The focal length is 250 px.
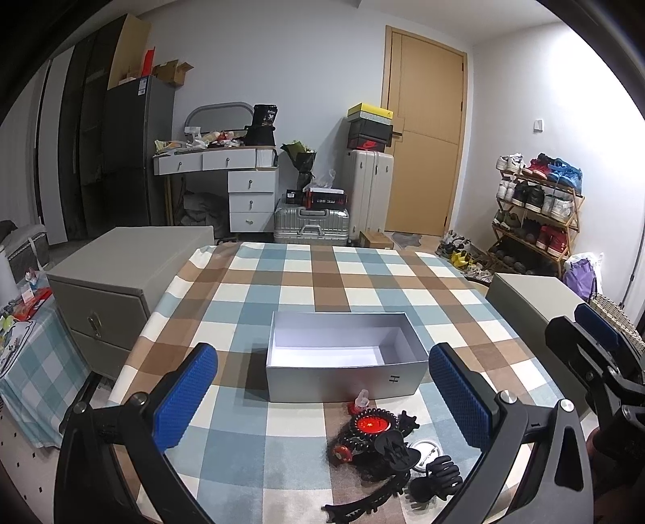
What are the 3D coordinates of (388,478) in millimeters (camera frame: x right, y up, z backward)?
(64, -200, -178)

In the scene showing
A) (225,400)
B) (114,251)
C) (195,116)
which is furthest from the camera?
(195,116)

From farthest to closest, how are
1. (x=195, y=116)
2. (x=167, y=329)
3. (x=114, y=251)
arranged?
(x=195, y=116) → (x=114, y=251) → (x=167, y=329)

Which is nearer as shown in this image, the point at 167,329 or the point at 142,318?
the point at 167,329

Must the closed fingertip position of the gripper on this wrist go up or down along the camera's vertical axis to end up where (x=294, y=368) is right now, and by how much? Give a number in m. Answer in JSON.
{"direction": "down", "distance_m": 0.056}

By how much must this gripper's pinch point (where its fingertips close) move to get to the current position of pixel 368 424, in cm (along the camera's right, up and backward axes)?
(4.8, -12.2, -9.4)

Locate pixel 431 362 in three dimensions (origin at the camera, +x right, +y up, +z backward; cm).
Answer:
(4.9, -4.0, -10.1)

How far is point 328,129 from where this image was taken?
1.853 meters

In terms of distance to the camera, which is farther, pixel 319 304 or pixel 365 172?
pixel 365 172

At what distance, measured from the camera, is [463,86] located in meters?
1.646

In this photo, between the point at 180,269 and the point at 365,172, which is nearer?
the point at 180,269

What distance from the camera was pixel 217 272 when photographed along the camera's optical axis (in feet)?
1.695

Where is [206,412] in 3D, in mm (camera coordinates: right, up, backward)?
(-132, -155, -227)

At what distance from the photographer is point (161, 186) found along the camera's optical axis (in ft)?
5.315

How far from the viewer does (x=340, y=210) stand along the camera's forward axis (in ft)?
5.016

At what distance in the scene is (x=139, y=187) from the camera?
1.424 meters

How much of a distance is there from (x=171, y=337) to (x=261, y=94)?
2.096 metres

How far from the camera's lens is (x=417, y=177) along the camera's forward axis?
212.7cm

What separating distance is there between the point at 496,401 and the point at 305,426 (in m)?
0.226

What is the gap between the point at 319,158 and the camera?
197.3cm

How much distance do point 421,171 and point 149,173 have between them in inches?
93.41

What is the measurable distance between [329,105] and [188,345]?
6.955 ft

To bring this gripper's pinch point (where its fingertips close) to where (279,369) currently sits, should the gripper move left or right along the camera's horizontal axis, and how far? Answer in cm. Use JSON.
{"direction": "left", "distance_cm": 4.2}

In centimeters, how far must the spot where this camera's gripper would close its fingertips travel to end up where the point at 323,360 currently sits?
20.9

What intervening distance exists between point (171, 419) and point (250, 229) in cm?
180.0

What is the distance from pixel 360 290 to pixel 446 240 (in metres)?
1.893

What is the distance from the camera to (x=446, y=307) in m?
0.463
